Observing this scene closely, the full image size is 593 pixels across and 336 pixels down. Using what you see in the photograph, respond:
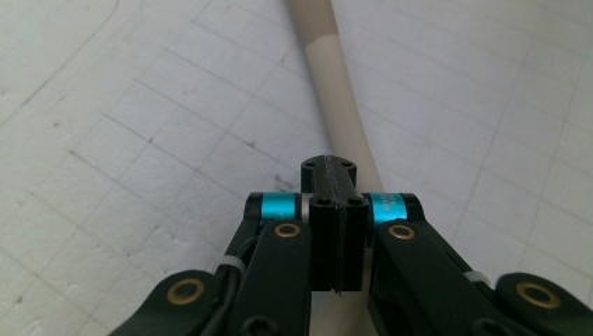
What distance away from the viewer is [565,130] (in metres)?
0.126

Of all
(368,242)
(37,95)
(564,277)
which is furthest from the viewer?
(37,95)

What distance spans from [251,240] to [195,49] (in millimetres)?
103

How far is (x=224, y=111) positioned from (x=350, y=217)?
0.077 meters

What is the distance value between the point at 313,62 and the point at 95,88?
3.69 inches

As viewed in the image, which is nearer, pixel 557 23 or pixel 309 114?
pixel 309 114

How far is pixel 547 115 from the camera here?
12.8cm

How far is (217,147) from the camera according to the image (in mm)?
120

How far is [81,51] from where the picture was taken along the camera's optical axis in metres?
0.135

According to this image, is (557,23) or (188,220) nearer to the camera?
(188,220)

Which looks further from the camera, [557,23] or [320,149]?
[557,23]

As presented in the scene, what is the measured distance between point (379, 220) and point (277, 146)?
58mm

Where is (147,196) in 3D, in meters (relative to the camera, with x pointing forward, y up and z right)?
(0.113, -0.011, -0.055)

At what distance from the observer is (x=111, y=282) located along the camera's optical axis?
10.2cm

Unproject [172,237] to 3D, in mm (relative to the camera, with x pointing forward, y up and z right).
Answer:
(108, -25, -44)

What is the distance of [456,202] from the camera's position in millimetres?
114

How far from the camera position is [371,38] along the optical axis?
14.0cm

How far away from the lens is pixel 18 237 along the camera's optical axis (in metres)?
0.107

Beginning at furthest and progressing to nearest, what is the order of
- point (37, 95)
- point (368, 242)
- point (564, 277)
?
point (37, 95) → point (564, 277) → point (368, 242)

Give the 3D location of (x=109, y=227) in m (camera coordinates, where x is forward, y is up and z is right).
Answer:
(0.108, -0.021, -0.067)

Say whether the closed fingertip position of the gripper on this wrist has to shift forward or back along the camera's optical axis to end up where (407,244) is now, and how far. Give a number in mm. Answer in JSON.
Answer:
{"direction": "back", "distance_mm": 50}

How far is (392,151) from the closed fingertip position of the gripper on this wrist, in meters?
0.032

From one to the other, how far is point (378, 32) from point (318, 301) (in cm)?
11.9

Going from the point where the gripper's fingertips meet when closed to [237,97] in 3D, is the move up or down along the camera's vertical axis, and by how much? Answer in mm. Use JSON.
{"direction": "up", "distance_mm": 37}

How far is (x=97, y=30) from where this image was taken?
0.139m

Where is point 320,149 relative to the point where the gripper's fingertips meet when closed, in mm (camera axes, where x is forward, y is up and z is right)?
(6, 15, 0)

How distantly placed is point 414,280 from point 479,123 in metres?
0.098
